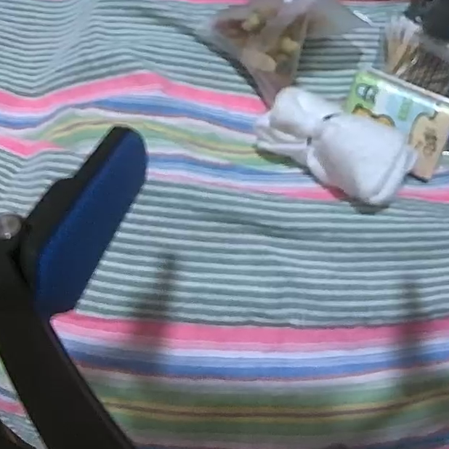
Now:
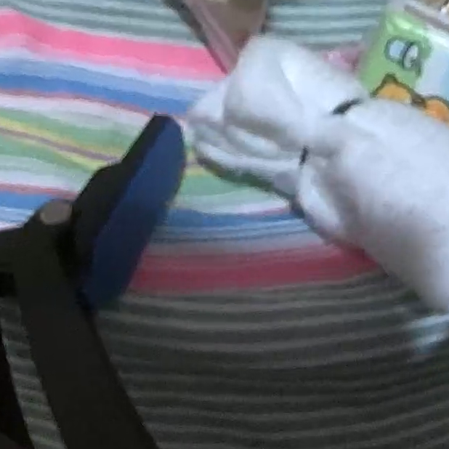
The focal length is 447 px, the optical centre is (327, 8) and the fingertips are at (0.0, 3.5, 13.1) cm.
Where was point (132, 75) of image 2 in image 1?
[220, 109]
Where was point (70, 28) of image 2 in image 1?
[184, 84]
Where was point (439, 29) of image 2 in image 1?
[385, 81]
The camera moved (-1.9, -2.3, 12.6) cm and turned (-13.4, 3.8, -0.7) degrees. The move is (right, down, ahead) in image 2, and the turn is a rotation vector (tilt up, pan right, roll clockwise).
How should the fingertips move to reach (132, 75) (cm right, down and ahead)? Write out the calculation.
Same point in image 1: (220, 109)
Lens distortion: large, but it has little effect on this depth
Without the rotation = (220, 109) rotated by (13.4, -3.8, 0.7) degrees = (190, 2)
Parallax in y = 2 - 75 = -73 px
Pixels from centre = 2 - 8 = -6 px
Depth = (focal length × move down - pixels from centre × move ahead) / parallax = (447 × (-2.3) - (-6) × 12.6) / (-73) = (-1028.1 - (-75.6)) / (-73) = -952.5 / (-73) = 13.0 cm
Right of the camera ≈ -6.2 cm
Down from the camera ≈ 2.1 cm
Offset = (right, down, depth) - fingertips = (-6.2, 2.1, 13.0) - (0.0, 3.5, 13.1) = (-6.2, -1.4, -0.1) cm
If I closed now, would that point be between the fingertips? no
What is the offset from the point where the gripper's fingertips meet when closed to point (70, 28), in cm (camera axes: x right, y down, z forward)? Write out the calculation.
Same point in image 1: (184, 84)
Lens distortion: too large to triangulate
Estimated depth ≈ 13.2 cm
Right of the camera ≈ -8.6 cm
Down from the camera ≈ 0.7 cm
Offset = (right, down, depth) - fingertips = (-8.6, 0.7, 13.2) - (0.0, 3.5, 13.1) = (-8.6, -2.8, 0.1) cm
If I closed now, would that point be between the fingertips? no
